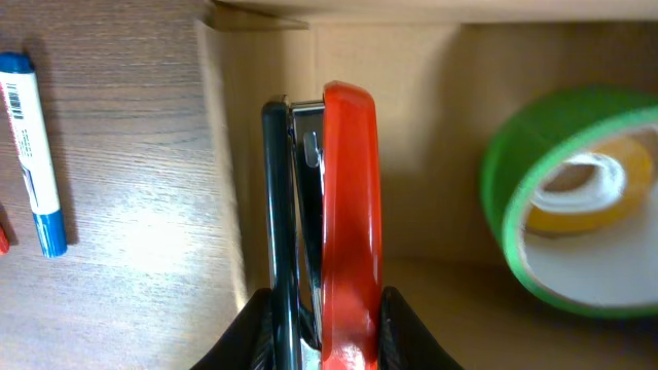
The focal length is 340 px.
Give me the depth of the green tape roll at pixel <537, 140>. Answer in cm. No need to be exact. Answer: 13 cm.
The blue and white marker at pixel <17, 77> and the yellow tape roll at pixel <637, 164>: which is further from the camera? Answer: The blue and white marker.
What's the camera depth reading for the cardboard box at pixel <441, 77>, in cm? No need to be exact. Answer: 16 cm.
